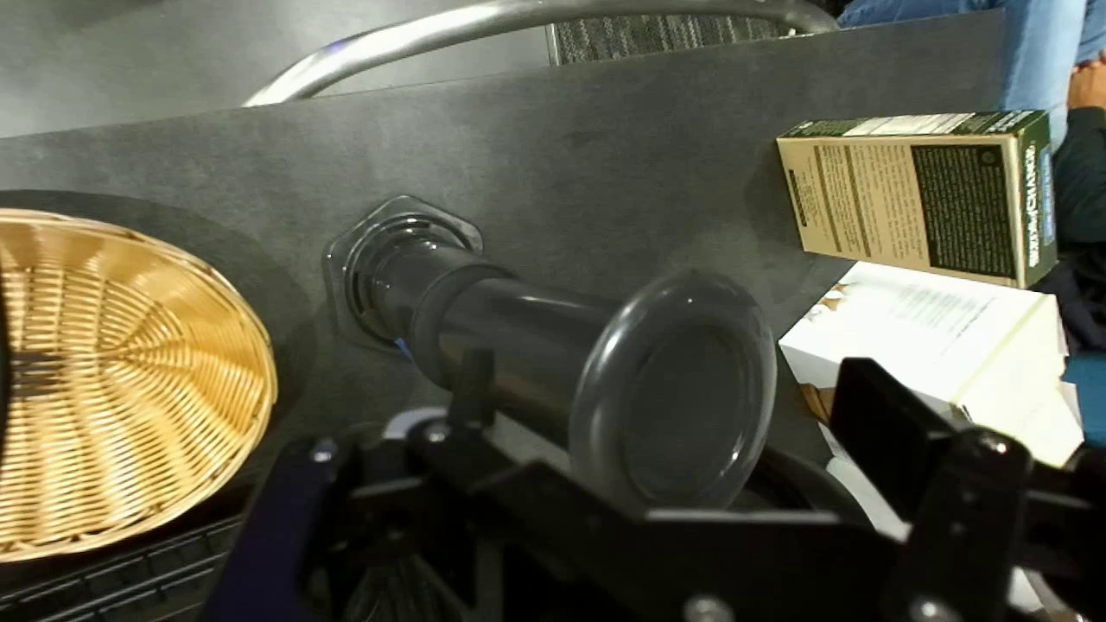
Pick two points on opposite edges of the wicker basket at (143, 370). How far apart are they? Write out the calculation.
Real size: about 14.3 cm
Opposite edges: (138, 234), (138, 532)
Apparent size = 532 - 234 = 298 px
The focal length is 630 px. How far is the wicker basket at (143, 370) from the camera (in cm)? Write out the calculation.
Distance from the camera = focal length * real size / apparent size = 630 * 14.3 / 298 = 30.2 cm
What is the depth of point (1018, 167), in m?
0.359
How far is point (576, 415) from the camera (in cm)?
16.0
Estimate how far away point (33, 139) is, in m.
0.299
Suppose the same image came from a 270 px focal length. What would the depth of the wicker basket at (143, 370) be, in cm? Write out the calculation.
Distance from the camera = focal length * real size / apparent size = 270 * 14.3 / 298 = 13.0 cm
